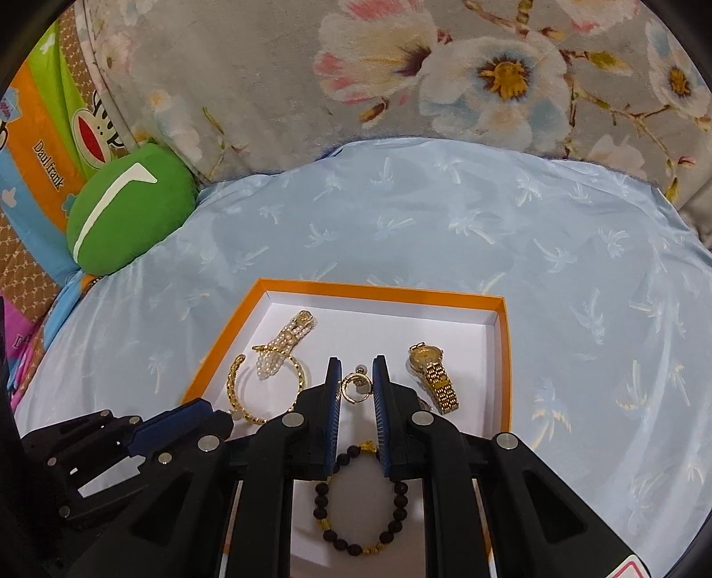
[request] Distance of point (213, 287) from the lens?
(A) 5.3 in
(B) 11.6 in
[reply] (B)
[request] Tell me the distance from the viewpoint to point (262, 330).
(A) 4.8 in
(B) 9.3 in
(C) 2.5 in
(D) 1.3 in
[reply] (B)
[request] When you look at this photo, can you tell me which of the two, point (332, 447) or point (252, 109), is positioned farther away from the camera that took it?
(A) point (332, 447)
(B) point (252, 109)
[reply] (B)
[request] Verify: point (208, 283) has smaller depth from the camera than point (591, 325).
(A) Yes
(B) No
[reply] (B)
